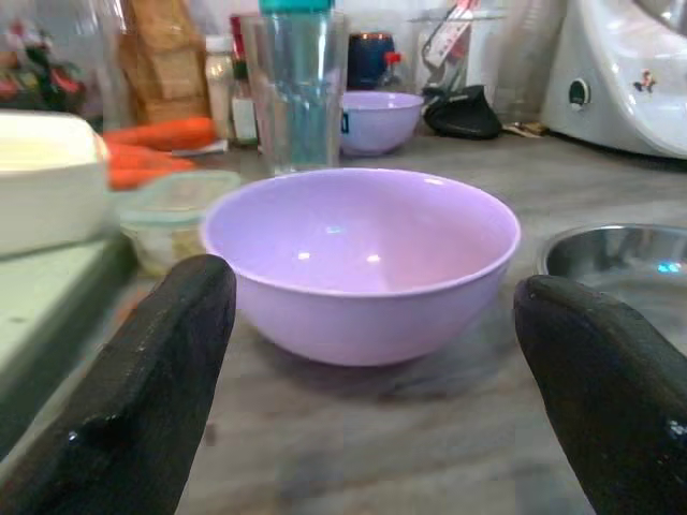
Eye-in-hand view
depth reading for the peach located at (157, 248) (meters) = No peach in view.
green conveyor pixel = Not in this picture.
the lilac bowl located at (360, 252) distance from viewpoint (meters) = 0.251
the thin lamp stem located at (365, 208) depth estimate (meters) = Not visible.
